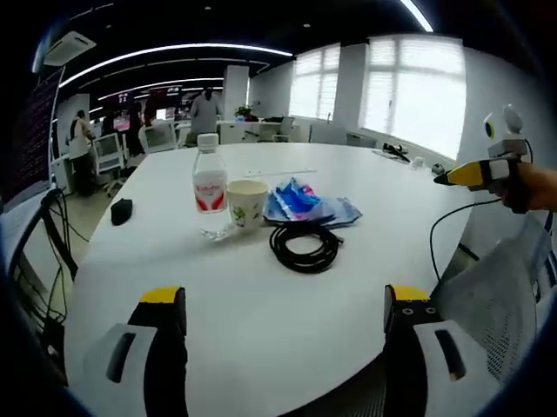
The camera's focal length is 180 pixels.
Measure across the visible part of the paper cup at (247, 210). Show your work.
Real size ≈ 9.1 cm
Endpoints: (247, 180), (247, 229)
Apparent size = 229 - 180 = 49 px
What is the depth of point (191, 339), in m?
0.15
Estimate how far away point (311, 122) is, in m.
3.79
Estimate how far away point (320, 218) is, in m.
0.37
